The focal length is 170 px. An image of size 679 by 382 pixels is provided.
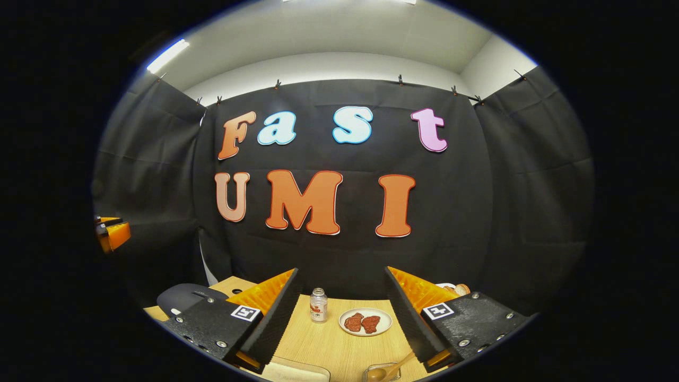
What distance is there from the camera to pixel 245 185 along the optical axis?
0.78m

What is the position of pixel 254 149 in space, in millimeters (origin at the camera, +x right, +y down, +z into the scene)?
(-451, -266, 779)

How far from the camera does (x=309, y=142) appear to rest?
759 millimetres

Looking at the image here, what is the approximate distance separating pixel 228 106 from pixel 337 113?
0.77 meters

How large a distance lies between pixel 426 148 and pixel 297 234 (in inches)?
30.03

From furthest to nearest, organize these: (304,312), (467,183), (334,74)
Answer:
(334,74) → (467,183) → (304,312)

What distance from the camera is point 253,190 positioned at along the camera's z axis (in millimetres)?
775

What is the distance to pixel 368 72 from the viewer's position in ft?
2.65

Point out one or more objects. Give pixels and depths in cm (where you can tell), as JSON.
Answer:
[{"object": "wooden table", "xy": [329, 344]}, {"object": "pale container", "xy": [297, 373]}, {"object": "holder", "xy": [369, 370]}, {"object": "rice cooker", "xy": [183, 297]}, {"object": "small bottle", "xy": [318, 305], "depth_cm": 45.2}]

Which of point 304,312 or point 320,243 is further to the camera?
point 320,243

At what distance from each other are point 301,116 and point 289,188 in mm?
418

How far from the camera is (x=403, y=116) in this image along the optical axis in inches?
28.58

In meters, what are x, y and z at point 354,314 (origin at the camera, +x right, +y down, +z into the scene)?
(0.052, 0.543, 0.516)

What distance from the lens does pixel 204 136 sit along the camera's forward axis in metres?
0.78

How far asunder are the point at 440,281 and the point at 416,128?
2.924 feet

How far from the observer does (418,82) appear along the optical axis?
0.77 metres

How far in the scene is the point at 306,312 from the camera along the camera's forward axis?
533 mm
